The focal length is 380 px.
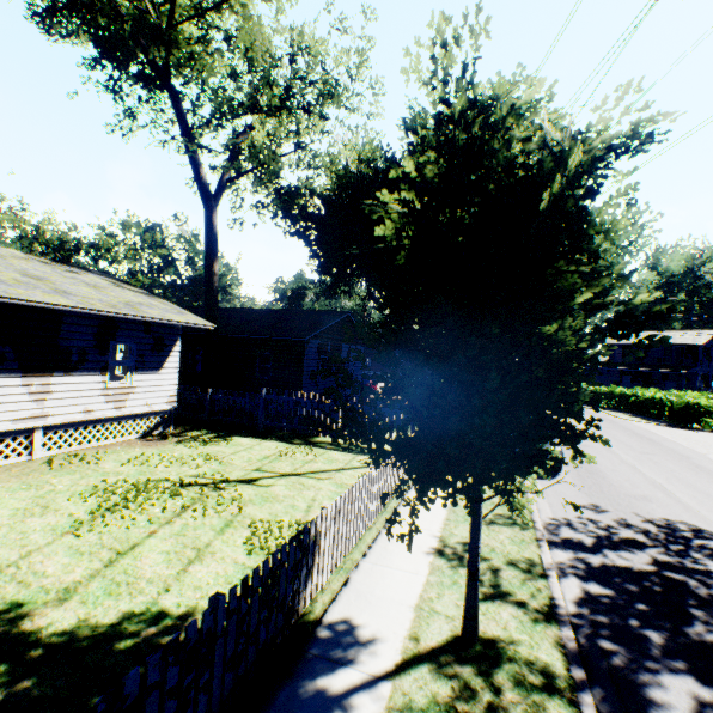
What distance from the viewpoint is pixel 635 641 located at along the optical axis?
521 cm

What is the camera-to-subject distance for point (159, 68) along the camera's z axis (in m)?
19.6

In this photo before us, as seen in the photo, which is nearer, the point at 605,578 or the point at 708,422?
the point at 605,578

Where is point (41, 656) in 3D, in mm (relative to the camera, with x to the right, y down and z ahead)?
(-3611, 3441, 4491)

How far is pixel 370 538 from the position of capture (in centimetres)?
754

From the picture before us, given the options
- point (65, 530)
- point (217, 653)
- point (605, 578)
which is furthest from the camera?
point (65, 530)

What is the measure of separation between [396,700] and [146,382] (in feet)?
45.8

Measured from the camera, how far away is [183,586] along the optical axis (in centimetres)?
590

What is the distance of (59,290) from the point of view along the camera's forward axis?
39.2 ft

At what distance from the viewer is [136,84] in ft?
71.2

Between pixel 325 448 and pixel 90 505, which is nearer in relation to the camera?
pixel 90 505

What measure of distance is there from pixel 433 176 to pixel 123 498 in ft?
30.8

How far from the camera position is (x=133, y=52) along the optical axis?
16.5 metres

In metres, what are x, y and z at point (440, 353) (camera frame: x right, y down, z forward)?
(1.10, -0.04, 4.96)

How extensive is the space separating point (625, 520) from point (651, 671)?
18.6ft

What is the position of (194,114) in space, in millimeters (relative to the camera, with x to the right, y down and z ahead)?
(-10328, -15491, 24768)

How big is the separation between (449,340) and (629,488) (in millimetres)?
11563

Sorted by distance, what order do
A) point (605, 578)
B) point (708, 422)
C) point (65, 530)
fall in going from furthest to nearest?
point (708, 422) → point (65, 530) → point (605, 578)

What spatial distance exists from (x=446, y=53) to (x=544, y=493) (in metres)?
11.2

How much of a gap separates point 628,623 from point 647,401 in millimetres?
34934

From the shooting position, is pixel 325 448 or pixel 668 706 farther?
pixel 325 448

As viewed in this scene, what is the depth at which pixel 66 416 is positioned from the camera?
40.0 ft

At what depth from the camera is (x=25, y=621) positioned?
5.02 metres
